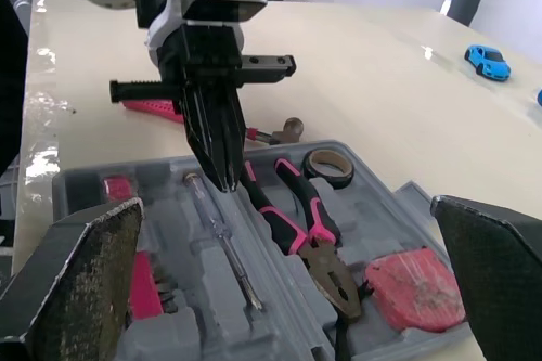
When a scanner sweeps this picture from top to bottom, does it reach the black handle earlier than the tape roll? no
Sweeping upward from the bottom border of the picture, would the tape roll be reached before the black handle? no
